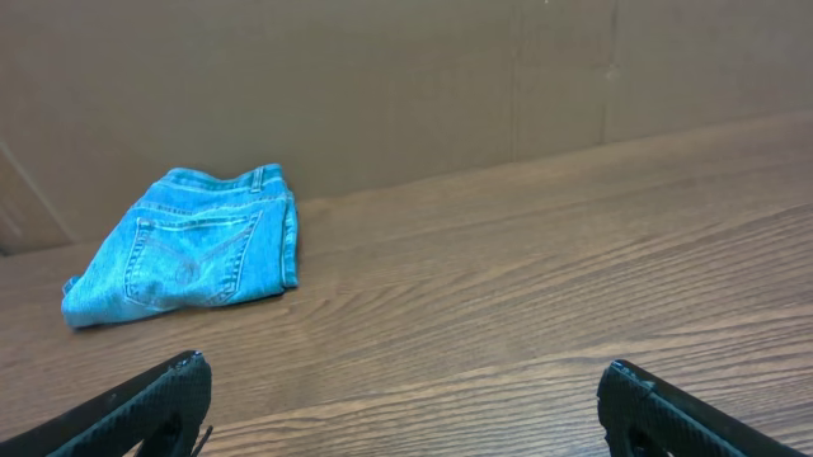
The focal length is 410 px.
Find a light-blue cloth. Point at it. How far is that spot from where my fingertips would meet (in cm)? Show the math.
Where the fingertips would meet: pixel (404, 375), depth ≈ 9.5 cm
Light-blue cloth: pixel (198, 248), depth ≈ 45.3 cm
Forward = object depth − fingertip depth = 45.3 − 9.5 = 35.8 cm
Right of the fingertips ≈ -23.1 cm
Down from the fingertips ≈ -1.3 cm
Distance = √(forward² + right² + down²) = √(35.8² + (-23.1)² + (-1.3)²) = 42.6 cm
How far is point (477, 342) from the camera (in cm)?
32.8
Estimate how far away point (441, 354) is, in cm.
32.2
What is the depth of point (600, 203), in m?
0.486
